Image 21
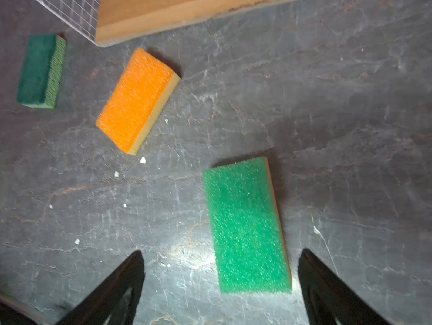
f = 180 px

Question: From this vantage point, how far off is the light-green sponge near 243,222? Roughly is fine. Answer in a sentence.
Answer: The estimated depth of the light-green sponge near 243,222 from the camera is 18 centimeters.

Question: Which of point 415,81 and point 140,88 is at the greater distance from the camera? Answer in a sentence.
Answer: Of point 415,81 and point 140,88, the one sitting further away is point 140,88.

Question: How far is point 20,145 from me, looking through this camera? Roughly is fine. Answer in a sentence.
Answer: The estimated depth of point 20,145 from the camera is 34 centimeters.

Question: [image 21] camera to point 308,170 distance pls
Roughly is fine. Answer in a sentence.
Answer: Point 308,170 lies at roughly 18 centimeters from the camera.

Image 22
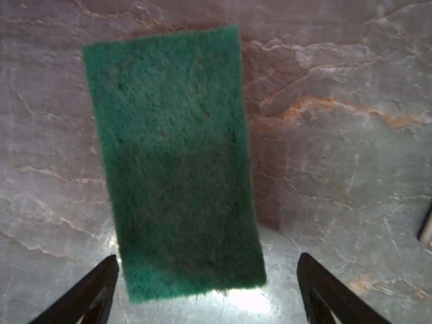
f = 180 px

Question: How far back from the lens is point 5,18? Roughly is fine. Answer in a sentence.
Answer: Measured from the camera, point 5,18 is 9 centimeters away.

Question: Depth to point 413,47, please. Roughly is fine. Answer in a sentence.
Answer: Judging by eye, point 413,47 is 11 centimeters from the camera.

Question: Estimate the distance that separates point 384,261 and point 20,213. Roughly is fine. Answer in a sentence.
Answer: The distance of point 384,261 from point 20,213 is about 22 centimeters.

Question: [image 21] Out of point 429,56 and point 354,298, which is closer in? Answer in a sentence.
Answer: Of the two, point 429,56 and point 354,298, the one nearest the camera is point 354,298.

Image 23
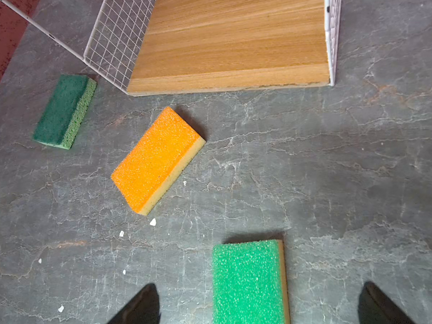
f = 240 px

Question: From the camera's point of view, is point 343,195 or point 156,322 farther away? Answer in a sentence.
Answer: Of point 156,322 and point 343,195, the one sitting further away is point 343,195.

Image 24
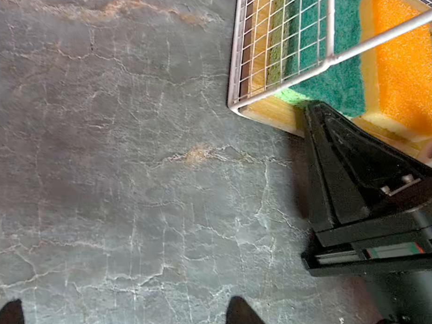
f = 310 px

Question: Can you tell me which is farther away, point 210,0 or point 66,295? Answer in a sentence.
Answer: Looking at point 210,0 and point 66,295, the one further back is point 210,0.

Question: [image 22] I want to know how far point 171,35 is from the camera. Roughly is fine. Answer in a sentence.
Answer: Point 171,35 lies at roughly 10 centimeters from the camera.

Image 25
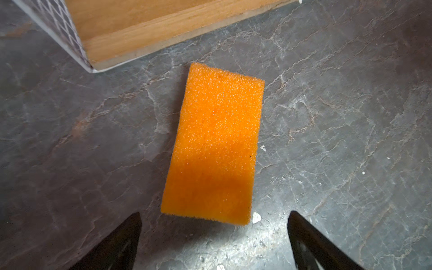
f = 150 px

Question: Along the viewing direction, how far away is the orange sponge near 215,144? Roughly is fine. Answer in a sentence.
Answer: The picture puts the orange sponge near 215,144 at a depth of 12 centimeters.

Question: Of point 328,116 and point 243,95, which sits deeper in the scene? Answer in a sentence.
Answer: Comparing point 243,95 and point 328,116, the more distant object is point 328,116.

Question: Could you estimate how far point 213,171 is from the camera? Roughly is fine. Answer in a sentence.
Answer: The range from the camera to point 213,171 is 12 centimeters.

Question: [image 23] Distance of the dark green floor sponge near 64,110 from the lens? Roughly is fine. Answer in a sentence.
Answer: In camera coordinates, the dark green floor sponge near 64,110 has a depth of 43 centimeters.

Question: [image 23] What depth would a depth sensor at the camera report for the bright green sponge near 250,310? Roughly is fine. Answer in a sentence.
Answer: The bright green sponge near 250,310 sits 21 centimeters from the camera.

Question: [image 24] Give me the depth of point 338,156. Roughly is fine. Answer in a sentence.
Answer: The distance from the camera to point 338,156 is 24 centimeters.

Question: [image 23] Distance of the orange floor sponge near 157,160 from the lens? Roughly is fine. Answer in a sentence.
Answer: The scene depth at the orange floor sponge near 157,160 is 31 centimeters.

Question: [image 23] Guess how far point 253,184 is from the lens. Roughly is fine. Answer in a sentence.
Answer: From where the picture was taken, point 253,184 is about 27 centimeters away.

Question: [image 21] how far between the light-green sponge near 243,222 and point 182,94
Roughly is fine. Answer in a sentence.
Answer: The estimated distance from point 182,94 to the light-green sponge near 243,222 is 16 centimeters.

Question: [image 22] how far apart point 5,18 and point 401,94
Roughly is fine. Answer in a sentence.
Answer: The distance of point 5,18 from point 401,94 is about 22 centimeters.

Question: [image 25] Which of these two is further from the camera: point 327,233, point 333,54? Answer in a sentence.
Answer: Between point 327,233 and point 333,54, the more distant from the lens is point 333,54.

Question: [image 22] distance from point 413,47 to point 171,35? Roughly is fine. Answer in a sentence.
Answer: The straight-line distance between point 413,47 and point 171,35 is 14 centimeters.

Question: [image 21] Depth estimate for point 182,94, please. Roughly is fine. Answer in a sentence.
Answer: The distance from the camera to point 182,94 is 23 centimeters.

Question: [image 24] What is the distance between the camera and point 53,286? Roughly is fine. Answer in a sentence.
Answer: The z-distance from the camera to point 53,286 is 16 centimeters.

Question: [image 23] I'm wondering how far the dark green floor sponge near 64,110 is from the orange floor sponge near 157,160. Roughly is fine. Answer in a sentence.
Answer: The distance separating the orange floor sponge near 157,160 and the dark green floor sponge near 64,110 is roughly 22 centimeters.

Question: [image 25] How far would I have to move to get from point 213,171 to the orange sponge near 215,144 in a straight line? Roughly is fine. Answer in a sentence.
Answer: Taking depth into account, point 213,171 and the orange sponge near 215,144 are 2 centimeters apart.

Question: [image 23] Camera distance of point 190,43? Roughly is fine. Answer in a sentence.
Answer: Point 190,43 is at a depth of 36 centimeters.

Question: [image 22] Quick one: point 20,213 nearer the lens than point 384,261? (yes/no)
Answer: Yes

